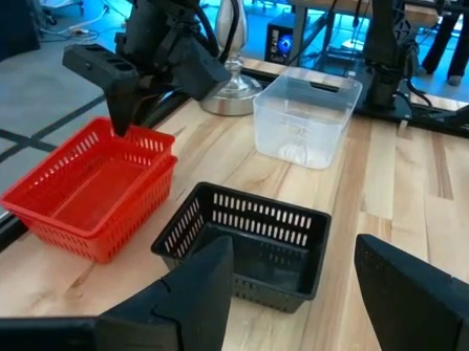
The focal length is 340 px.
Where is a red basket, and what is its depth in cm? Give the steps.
Pixel: (89, 194)
Endpoints: (44, 240), (145, 129)
Span in the image = √((145 - 44)² + (240 - 129)²) = 150 px
Real span ≈ 17.0 cm
Depth = focal length · real span / span in the image = 340 · 17.0 / 150 = 38.5 cm
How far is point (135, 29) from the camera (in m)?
0.331
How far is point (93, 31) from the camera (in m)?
3.697
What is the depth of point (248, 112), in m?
0.649
